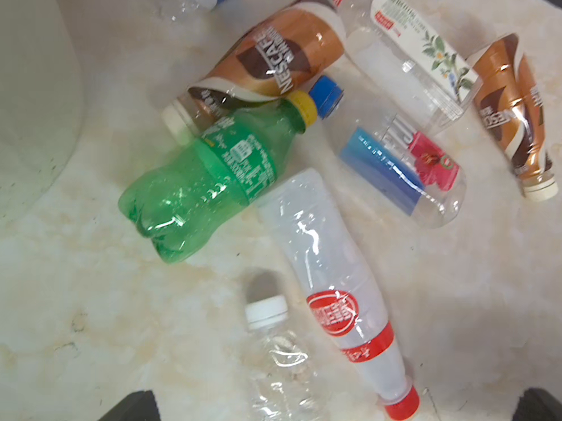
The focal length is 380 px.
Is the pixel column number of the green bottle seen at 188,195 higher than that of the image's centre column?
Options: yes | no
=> no
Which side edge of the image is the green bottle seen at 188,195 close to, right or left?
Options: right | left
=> left
